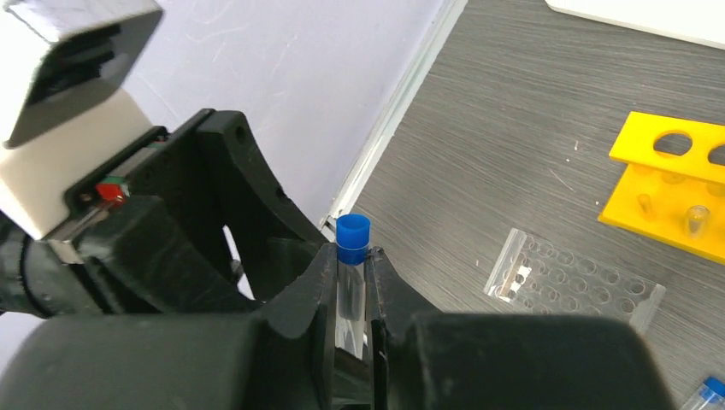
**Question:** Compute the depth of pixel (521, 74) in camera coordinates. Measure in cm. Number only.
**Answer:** 45.3

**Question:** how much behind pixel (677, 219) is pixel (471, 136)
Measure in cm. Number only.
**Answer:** 16.4

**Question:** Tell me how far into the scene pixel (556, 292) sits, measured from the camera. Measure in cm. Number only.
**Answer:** 37.2

